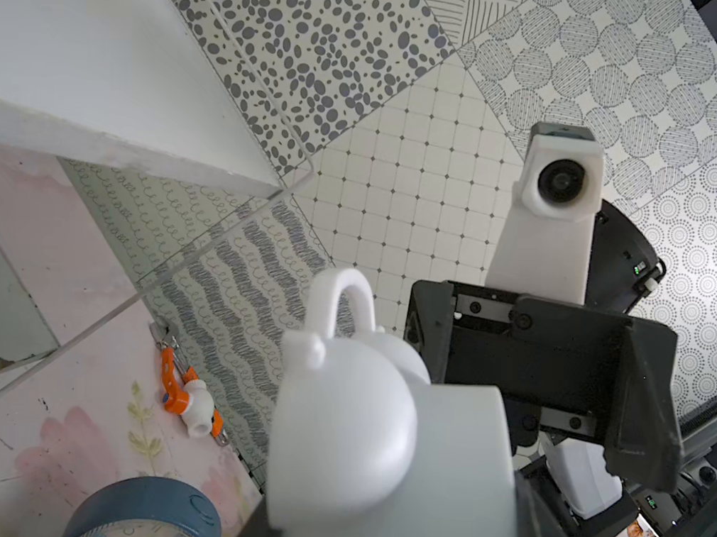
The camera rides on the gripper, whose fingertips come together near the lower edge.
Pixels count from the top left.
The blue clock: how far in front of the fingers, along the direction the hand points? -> Around 17.5 cm forward.
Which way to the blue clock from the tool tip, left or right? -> Left for the blue clock.
